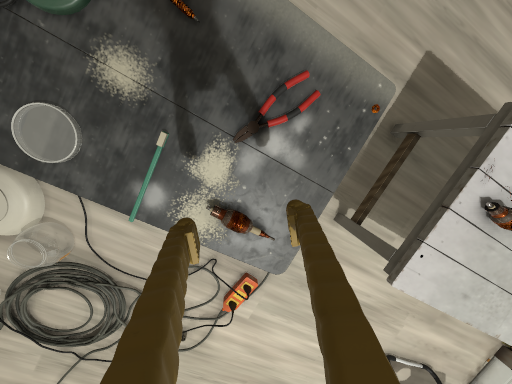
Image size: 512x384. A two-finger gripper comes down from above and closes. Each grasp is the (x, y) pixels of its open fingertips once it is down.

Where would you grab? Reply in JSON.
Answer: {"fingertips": [[271, 85], [285, 127]]}

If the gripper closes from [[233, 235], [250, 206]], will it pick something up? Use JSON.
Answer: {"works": true}

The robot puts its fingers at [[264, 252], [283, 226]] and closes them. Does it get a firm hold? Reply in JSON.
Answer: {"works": false, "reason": "off_balance"}

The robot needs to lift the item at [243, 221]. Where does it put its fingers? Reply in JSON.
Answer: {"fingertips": [[235, 233], [249, 209]]}

